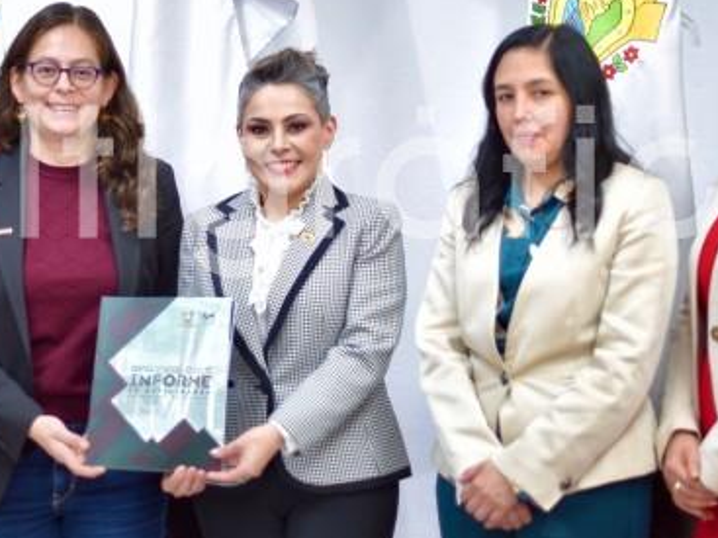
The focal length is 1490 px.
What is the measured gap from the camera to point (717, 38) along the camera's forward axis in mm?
3800

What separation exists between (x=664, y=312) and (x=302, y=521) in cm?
73

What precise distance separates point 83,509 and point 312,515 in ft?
1.43

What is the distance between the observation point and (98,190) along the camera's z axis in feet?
9.16

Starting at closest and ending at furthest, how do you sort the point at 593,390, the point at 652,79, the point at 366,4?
1. the point at 593,390
2. the point at 652,79
3. the point at 366,4

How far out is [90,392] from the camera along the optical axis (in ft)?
8.86

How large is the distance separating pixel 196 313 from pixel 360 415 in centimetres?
36

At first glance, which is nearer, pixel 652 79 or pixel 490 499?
pixel 490 499

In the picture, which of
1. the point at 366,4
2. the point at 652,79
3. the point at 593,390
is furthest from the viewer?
the point at 366,4

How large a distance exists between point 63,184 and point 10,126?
16 cm

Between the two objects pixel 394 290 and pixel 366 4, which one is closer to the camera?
pixel 394 290

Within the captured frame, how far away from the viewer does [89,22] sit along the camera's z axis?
2.81 metres

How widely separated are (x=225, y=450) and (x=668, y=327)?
0.82 meters

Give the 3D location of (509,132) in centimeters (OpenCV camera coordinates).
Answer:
(27, -24, 265)

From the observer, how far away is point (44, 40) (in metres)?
2.78

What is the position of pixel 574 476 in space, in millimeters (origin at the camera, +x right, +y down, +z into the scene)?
(364, 351, 2575)

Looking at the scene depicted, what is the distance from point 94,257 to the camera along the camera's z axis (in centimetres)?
275

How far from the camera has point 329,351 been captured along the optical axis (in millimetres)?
2711

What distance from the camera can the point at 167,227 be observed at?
285 centimetres

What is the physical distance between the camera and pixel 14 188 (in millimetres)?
2767

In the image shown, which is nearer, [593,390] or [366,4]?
[593,390]

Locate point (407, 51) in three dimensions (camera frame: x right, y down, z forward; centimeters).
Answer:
(13, -58, 399)

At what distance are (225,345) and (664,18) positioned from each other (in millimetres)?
1356
